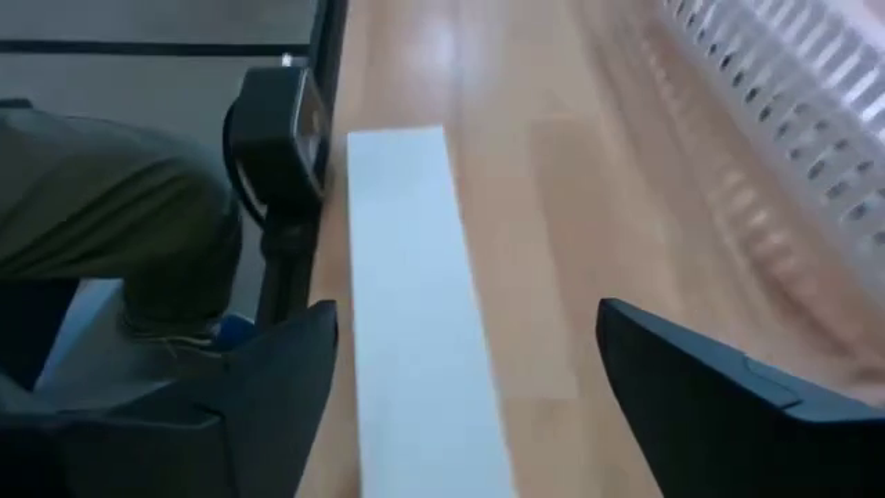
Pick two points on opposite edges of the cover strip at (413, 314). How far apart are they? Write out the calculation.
Real size: about 5.6 cm
Edges: (354, 317), (478, 311)
Size in pixels = sqrt((478 - 354)^2 + (317 - 311)^2) = 124 px
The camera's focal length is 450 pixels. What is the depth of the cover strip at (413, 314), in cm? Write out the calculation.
Depth = focal length * real size / size in pixels = 450 * 5.6 / 124 = 20.3 cm
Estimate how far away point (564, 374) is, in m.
0.19
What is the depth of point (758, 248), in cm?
23.2
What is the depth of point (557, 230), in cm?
23.0
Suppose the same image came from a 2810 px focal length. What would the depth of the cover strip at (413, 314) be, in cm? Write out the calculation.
Depth = focal length * real size / size in pixels = 2810 * 5.6 / 124 = 126.9 cm
